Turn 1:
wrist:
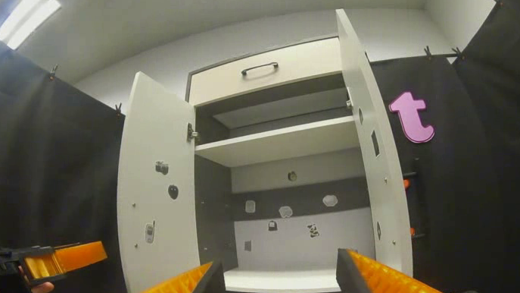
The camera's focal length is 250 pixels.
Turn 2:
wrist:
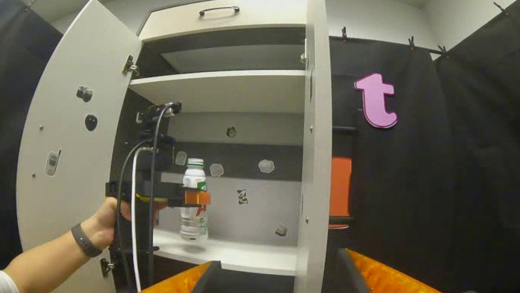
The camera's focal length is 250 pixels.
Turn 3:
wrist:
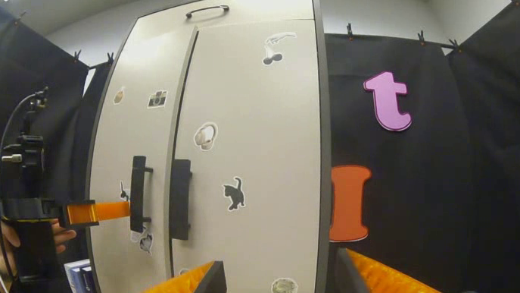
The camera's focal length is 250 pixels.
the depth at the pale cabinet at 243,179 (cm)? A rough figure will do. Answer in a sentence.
The depth at the pale cabinet at 243,179 is 41 cm.

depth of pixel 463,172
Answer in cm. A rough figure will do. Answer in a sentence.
From where the picture was taken, pixel 463,172 is about 71 cm away.

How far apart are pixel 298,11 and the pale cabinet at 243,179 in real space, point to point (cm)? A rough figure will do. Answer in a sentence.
The straight-line distance between pixel 298,11 and the pale cabinet at 243,179 is 46 cm.

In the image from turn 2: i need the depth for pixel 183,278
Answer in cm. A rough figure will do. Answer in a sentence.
The depth of pixel 183,278 is 12 cm.

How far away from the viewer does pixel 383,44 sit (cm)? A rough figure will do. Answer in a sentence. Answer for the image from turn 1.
From where the picture was taken, pixel 383,44 is about 171 cm away.

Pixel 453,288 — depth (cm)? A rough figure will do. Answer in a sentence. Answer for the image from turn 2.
Pixel 453,288 appears at a camera distance of 63 cm.

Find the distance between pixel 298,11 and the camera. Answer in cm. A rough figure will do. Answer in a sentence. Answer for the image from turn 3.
From the lens, pixel 298,11 is about 50 cm away.

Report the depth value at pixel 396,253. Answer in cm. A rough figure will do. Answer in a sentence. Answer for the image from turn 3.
Along the camera's viewing axis, pixel 396,253 is 75 cm out.

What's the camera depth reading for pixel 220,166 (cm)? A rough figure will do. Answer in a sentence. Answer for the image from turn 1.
The z-distance from the camera to pixel 220,166 is 94 cm.

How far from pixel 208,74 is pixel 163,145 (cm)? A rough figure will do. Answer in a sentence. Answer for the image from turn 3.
The distance of pixel 163,145 from pixel 208,74 is about 19 cm.

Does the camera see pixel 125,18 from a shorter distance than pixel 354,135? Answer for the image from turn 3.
No.

